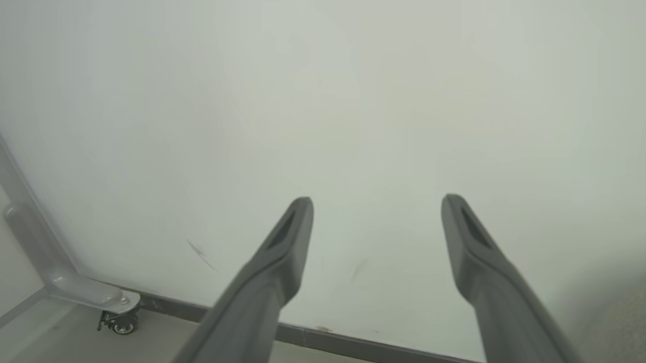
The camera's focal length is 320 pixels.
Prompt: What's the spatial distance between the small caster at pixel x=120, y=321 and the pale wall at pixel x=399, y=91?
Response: 62.4 cm

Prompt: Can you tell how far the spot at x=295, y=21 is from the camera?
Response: 29.7 cm

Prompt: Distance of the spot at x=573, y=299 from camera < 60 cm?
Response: yes

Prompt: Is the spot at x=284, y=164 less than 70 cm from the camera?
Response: yes

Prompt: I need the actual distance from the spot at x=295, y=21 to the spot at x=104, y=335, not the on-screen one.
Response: 65.9 cm

